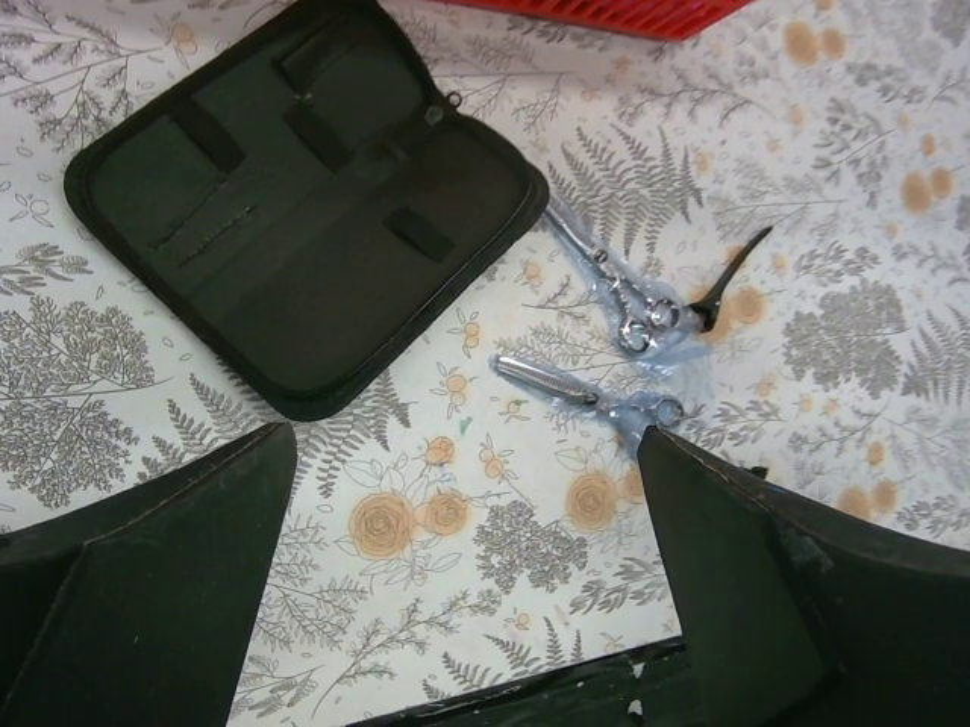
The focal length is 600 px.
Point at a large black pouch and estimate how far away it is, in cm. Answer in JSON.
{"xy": [305, 197], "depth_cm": 34.7}
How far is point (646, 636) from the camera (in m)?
0.423
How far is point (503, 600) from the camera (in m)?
0.386
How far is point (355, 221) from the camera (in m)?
0.352
